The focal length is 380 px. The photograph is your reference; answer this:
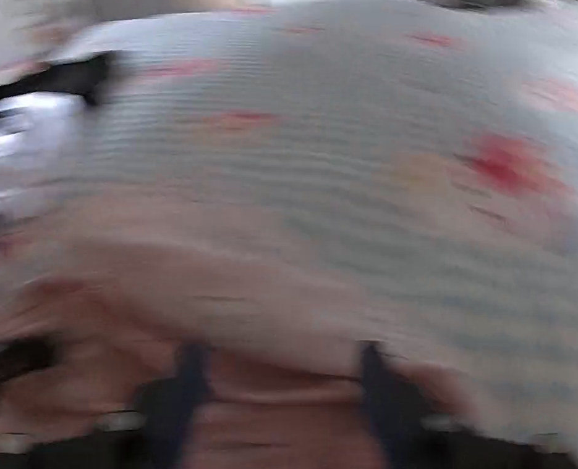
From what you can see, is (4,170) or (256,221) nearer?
(256,221)

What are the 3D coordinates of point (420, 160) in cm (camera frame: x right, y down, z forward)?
(14.3, -8.2, 39.3)

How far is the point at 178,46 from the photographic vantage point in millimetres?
901

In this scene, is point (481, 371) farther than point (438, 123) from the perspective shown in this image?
No

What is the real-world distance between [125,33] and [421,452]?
145.2cm

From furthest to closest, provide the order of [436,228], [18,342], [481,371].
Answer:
[436,228] > [481,371] > [18,342]

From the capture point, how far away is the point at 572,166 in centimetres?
37.1

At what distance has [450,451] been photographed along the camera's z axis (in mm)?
62

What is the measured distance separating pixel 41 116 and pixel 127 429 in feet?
2.083

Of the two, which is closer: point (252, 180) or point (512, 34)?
point (252, 180)

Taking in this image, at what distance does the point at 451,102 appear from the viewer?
511 mm

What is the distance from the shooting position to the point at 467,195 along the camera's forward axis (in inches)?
13.39

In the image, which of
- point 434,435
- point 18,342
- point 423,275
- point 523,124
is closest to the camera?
point 434,435

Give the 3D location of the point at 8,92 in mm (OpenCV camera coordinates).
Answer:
(-552, -292, 563)

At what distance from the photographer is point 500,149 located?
39.9cm

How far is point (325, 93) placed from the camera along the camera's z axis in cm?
55.5

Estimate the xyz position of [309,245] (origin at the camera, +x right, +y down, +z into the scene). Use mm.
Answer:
(16, 9, 302)

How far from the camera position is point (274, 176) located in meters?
0.386

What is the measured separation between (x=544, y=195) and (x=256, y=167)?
0.308m

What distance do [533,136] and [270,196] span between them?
366 millimetres

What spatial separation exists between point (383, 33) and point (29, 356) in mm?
961

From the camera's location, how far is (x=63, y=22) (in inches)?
83.99

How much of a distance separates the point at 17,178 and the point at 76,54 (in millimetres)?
945
